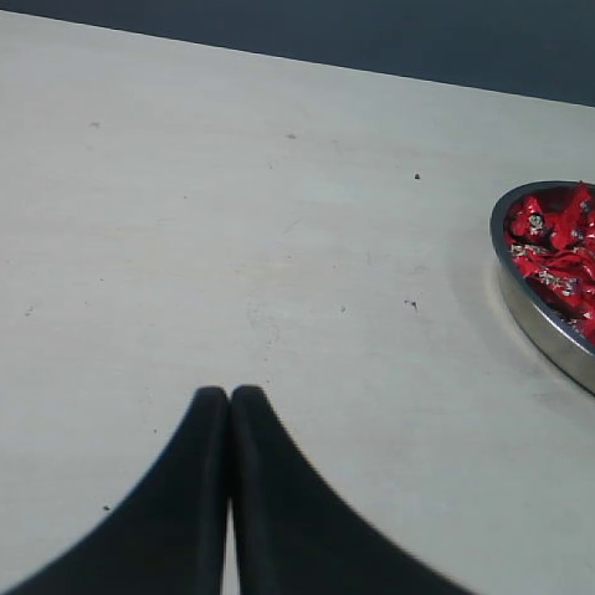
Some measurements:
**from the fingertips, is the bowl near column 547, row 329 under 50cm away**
yes

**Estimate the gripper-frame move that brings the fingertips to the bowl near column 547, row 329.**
right: 19.5cm / down: 9.2cm / forward: 23.5cm

